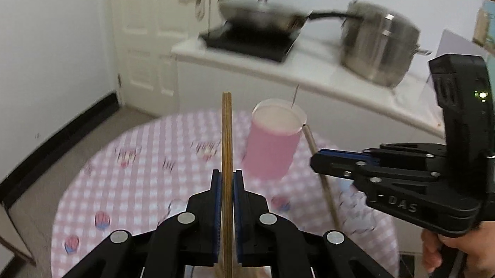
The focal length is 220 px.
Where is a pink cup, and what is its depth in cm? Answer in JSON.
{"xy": [272, 145], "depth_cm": 30.1}
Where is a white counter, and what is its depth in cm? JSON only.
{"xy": [314, 71], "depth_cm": 57.9}
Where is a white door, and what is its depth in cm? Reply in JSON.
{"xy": [163, 4], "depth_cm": 108.5}
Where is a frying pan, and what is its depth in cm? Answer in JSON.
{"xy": [261, 15], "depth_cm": 57.9}
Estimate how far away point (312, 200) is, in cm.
31.9
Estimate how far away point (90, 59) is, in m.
1.36
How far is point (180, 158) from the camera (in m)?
0.38
